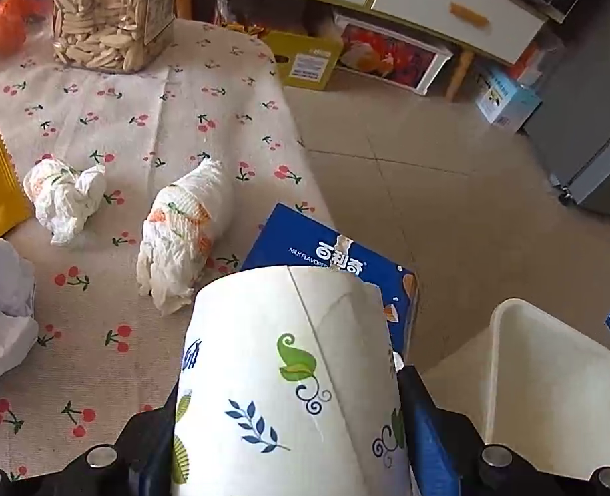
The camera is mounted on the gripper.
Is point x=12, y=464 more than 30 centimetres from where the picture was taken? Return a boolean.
false

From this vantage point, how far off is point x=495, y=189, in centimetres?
93.6 centimetres.

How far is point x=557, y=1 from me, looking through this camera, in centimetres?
I'd say 75.8 centimetres.

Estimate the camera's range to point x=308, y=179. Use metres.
Around 0.278 metres.

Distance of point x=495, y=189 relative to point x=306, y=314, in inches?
That's roughly 38.5 inches.

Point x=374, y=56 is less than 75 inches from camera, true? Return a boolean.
true

